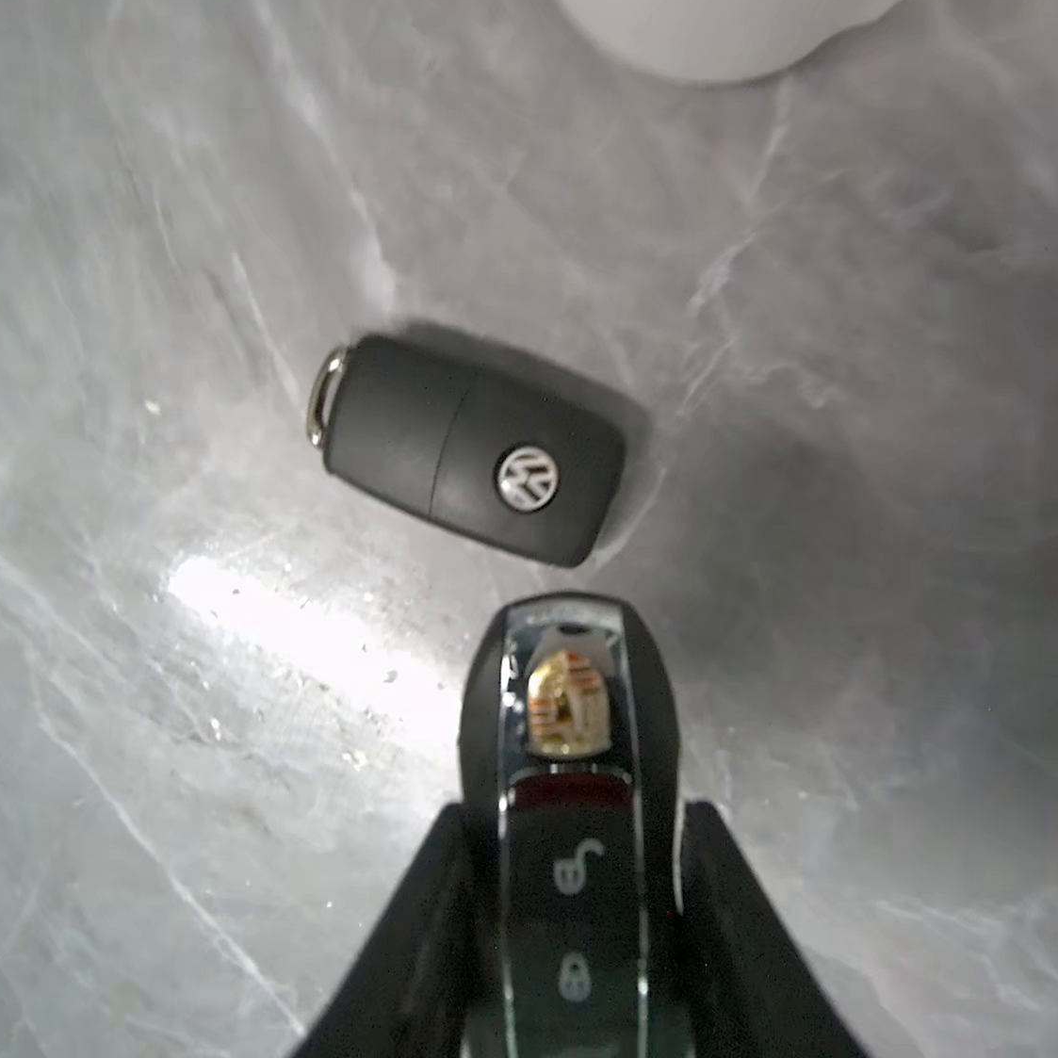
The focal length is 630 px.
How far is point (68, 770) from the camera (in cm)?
15.3
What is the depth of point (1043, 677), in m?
0.146
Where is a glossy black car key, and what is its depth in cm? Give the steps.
Position in the image: (570, 703)
Opposite edges: (466, 829), (675, 824)
Size in pixels = √((675 - 466)² + (829 - 824)²) = 209 px
Physical size ≈ 2.6 cm
Distance from the camera = focal length · physical size / size in pixels = 630 · 2.6 / 209 = 7.8 cm
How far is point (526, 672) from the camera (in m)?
0.082
